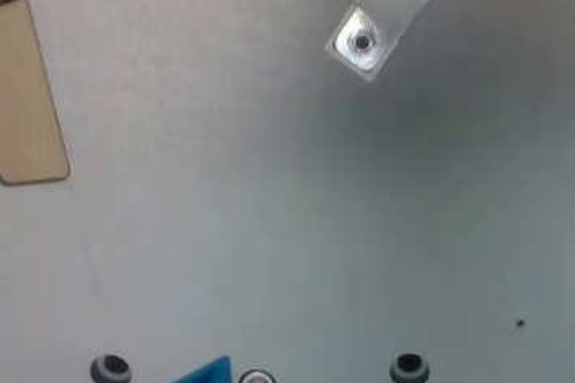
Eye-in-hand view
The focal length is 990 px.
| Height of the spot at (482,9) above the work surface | 0.000 metres. |
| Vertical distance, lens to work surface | 0.406 metres. |
